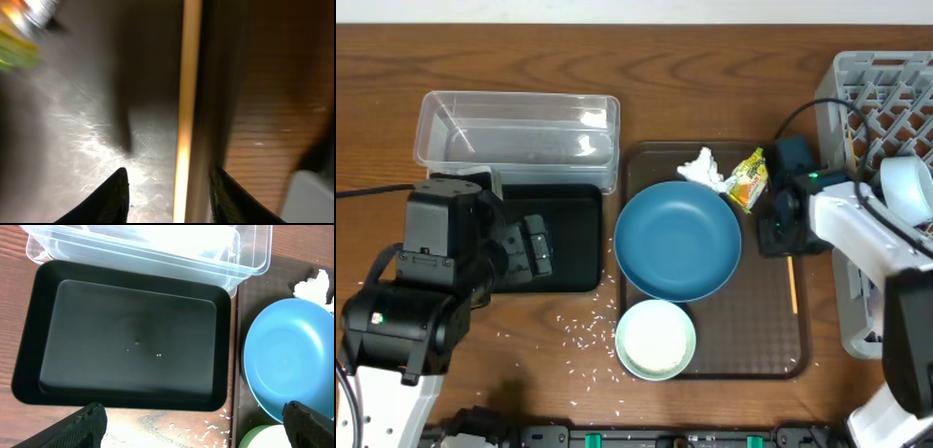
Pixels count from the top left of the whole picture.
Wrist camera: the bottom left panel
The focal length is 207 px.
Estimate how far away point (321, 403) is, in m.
0.339
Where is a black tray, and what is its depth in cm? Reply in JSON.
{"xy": [27, 353], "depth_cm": 25.6}
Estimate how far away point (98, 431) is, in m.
0.088
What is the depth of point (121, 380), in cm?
30.1
